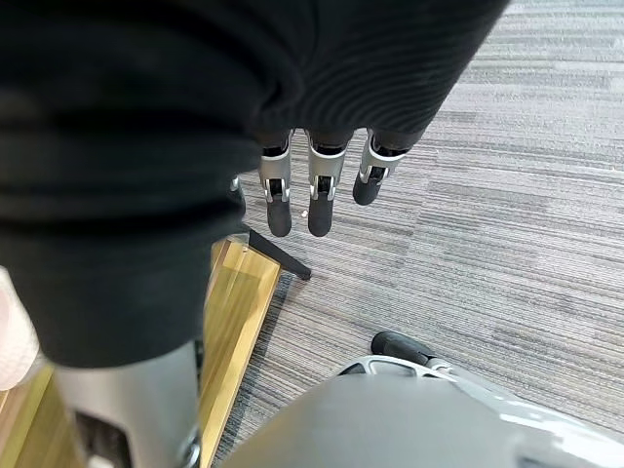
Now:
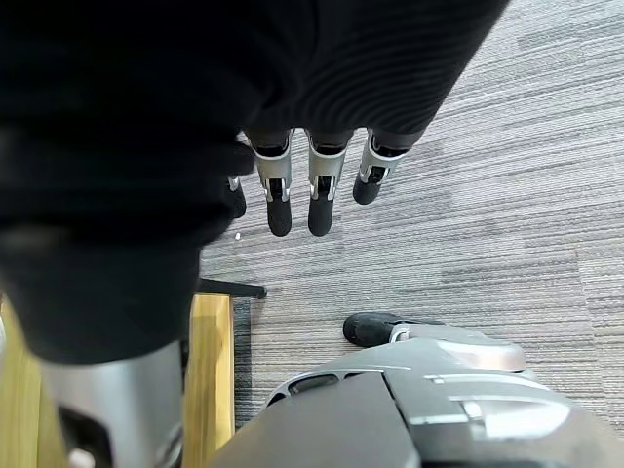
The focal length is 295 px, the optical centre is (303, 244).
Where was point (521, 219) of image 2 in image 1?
[600, 308]
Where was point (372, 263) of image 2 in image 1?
[426, 291]
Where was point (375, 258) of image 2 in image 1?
[432, 287]
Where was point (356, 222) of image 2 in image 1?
[425, 245]
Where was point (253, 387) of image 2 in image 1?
[266, 357]
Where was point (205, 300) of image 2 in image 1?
[256, 261]
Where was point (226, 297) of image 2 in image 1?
[277, 266]
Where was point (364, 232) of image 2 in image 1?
[430, 257]
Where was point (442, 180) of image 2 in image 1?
[532, 238]
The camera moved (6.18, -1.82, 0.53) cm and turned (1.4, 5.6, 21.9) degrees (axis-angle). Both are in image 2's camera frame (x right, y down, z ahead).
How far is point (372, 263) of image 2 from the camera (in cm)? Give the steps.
Same point in image 1: (426, 291)
Lens distortion: small
With the camera's turn undone = (426, 291) rotated by (-1.4, -5.6, -21.9) degrees = (404, 254)
Shift in x = 404 - 372 = 32 px
Pixels from centre = 404 - 303 = 101 px
Depth = (focal length · move right - pixels from centre · move ahead) / shift = (295 · 6.18 - 101 · 0.53) / 32 = (1823.1 - 53.53) / 32 = 1769.57 / 32 = 55.3 cm
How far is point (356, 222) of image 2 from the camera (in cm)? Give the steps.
Same point in image 1: (425, 245)
Lens distortion: small
With the camera's turn undone = (425, 245) rotated by (-1.4, -5.6, -21.9) degrees = (386, 213)
Shift in x = 386 - 356 = 30 px
Pixels from centre = 386 - 303 = 83 px
Depth = (focal length · move right - pixels from centre · move ahead) / shift = (295 · 6.18 - 83 · 0.53) / 30 = (1823.1 - 43.99) / 30 = 1779.11 / 30 = 59.3 cm
